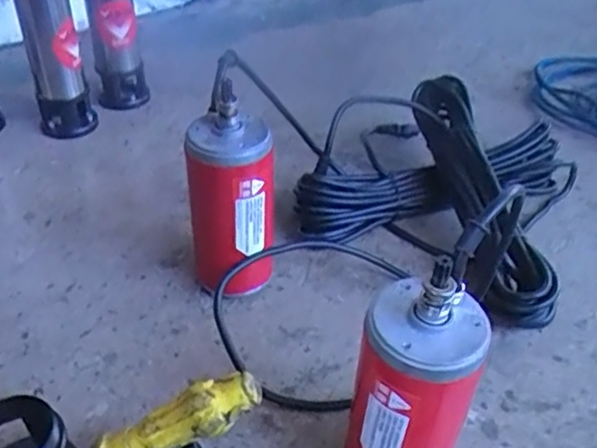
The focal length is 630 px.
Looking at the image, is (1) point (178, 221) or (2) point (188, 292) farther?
(1) point (178, 221)

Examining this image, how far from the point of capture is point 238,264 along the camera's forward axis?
566mm

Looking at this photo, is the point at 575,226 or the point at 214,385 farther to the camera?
the point at 575,226

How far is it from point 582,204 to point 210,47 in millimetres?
717

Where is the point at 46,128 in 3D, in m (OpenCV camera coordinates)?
(-0.342, -0.129, 0.856)

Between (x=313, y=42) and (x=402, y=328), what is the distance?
2.761 ft

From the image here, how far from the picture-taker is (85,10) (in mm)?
823

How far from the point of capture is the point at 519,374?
571 millimetres

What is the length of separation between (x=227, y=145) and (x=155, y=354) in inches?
7.97

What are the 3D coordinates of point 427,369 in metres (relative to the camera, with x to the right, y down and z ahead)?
(0.074, 0.084, 0.361)

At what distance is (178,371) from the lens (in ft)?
1.827

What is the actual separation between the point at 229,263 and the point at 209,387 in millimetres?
202

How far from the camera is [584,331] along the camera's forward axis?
2.004 ft

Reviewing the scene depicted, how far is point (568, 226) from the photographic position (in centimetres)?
76.1

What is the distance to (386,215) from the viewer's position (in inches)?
27.87

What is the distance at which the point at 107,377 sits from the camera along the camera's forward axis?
55.2 cm

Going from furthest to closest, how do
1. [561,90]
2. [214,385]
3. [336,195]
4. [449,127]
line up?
[561,90] > [449,127] > [336,195] > [214,385]

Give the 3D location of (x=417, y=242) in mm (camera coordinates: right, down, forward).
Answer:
(130, 20, 690)

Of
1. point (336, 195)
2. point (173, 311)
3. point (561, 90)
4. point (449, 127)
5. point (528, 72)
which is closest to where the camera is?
point (173, 311)

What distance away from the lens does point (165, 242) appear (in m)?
0.694

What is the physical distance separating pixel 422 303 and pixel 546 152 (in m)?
0.509

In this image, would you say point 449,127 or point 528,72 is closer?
point 449,127

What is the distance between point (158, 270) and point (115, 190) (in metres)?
0.181
